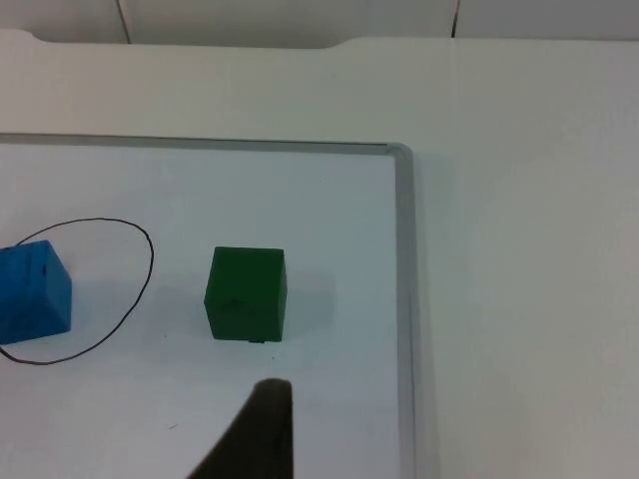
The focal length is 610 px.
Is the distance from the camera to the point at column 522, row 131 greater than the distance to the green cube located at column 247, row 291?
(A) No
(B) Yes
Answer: B
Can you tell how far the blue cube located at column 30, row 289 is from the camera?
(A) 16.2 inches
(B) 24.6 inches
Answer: A
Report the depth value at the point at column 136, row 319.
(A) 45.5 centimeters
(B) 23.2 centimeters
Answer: A
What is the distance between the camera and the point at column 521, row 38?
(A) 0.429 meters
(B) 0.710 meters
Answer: B
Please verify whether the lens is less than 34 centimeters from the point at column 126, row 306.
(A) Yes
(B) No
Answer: B
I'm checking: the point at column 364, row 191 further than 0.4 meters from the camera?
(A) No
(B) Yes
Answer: B
